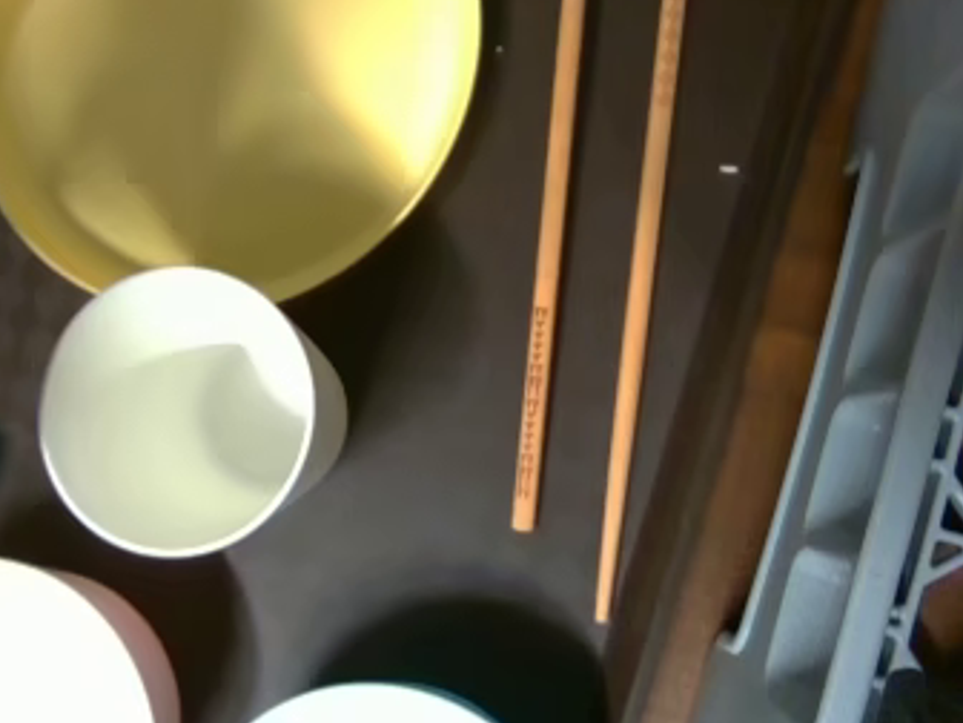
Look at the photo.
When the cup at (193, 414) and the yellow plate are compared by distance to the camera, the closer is the cup.
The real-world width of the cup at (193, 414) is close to 0.08 m.
